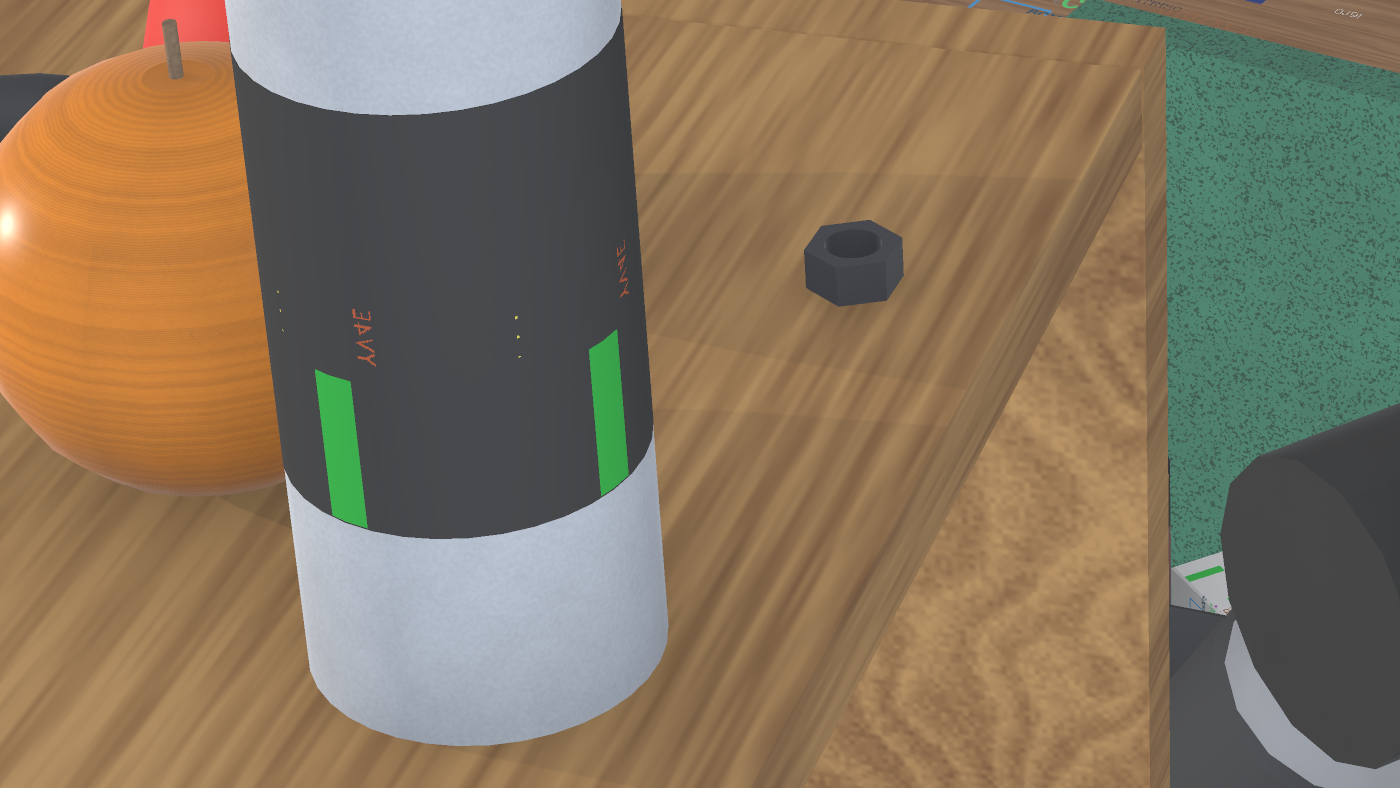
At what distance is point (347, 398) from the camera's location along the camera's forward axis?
70.2cm

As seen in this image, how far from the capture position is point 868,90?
2.995 ft

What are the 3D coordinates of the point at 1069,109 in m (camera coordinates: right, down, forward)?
(0.073, -0.056, 0.901)

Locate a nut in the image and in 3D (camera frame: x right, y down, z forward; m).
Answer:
(854, 263), at (0.028, -0.024, 0.838)

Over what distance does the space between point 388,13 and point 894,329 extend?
194 millimetres

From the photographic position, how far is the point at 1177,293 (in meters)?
1.694

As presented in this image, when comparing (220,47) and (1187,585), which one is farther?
(1187,585)

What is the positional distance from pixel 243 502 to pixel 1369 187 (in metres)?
0.887

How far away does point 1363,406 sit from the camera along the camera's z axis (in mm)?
1668

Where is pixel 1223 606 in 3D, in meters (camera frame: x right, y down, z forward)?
(0.188, 0.076, 1.638)

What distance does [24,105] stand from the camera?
90.2 cm

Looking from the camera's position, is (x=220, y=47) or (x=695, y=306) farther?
(x=695, y=306)

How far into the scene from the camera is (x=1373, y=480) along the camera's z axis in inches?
44.75

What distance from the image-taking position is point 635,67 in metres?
0.927

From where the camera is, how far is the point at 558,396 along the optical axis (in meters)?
0.703

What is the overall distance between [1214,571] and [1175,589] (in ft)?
0.054

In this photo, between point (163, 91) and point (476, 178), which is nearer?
point (476, 178)

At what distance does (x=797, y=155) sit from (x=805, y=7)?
0.062 meters
